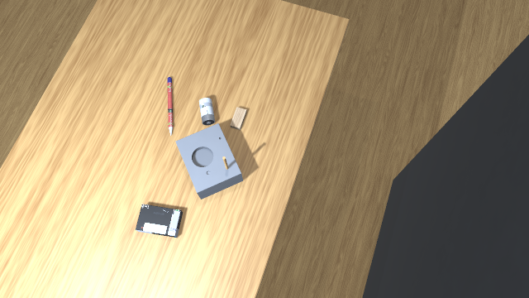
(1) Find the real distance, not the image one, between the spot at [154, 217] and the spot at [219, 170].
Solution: 14.8 cm
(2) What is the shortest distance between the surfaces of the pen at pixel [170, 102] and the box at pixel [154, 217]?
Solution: 14.8 cm
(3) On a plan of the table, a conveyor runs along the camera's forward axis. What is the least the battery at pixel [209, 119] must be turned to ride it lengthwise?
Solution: 8 deg
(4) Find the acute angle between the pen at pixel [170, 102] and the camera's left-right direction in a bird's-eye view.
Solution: 85 deg
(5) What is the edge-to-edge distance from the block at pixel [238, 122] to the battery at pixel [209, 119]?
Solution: 3.1 cm
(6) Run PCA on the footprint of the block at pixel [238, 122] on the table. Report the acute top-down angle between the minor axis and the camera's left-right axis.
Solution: 20 deg
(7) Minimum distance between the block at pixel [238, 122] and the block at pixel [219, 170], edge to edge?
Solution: 2.2 cm
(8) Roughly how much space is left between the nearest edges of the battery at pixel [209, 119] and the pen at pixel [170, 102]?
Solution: 5.7 cm
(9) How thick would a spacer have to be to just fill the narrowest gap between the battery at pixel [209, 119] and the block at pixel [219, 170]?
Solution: 2.3 cm
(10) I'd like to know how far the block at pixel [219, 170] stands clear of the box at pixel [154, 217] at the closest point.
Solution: 4.1 cm
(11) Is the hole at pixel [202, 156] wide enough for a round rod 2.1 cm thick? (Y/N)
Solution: Y
